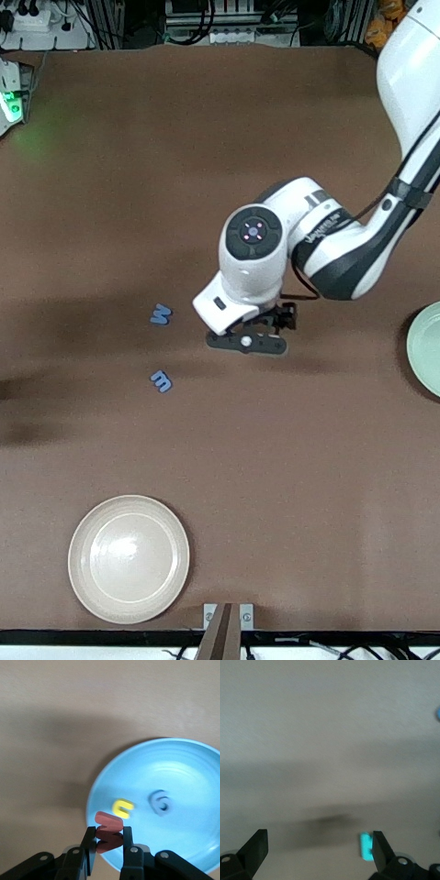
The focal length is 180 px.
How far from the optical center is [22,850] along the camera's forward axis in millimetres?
268

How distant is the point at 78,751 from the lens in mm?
224

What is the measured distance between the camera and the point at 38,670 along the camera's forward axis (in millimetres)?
204

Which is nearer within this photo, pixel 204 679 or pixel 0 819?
pixel 204 679

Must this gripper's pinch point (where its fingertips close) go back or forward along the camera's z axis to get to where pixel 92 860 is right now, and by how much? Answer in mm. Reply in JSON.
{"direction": "back", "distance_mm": 27}

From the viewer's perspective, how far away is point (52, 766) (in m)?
0.23

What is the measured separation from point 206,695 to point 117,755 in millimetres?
125

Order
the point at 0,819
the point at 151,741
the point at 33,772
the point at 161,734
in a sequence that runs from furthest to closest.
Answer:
1. the point at 0,819
2. the point at 33,772
3. the point at 161,734
4. the point at 151,741

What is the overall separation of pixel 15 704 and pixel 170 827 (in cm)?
25.2

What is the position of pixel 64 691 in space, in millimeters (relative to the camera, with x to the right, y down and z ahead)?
(-52, -90, 208)

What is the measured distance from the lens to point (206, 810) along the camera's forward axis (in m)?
0.23

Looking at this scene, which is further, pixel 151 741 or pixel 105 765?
pixel 105 765

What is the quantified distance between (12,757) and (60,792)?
0.245 feet

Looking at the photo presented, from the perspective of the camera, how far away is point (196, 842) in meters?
0.24

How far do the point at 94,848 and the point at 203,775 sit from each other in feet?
0.52

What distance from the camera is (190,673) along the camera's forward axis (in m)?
0.19

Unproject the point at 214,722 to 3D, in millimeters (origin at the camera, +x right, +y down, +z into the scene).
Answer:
(125, -57, 204)

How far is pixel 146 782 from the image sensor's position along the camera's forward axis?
0.736ft

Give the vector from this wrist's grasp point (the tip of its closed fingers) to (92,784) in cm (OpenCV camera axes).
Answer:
(-2.2, -4.2, 7.0)

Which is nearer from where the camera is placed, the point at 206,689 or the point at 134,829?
the point at 206,689

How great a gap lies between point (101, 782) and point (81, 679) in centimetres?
12.0

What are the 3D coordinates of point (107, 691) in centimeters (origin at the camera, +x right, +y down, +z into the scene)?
(-0.2, -9.1, 20.4)

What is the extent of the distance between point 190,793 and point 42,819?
20.4cm

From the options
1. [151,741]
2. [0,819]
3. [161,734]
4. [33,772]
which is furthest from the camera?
[0,819]

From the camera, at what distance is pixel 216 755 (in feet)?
0.63

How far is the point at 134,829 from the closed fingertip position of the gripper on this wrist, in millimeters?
88

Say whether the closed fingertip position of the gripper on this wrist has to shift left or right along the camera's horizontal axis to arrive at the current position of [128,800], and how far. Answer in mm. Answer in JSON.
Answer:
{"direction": "right", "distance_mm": 26}
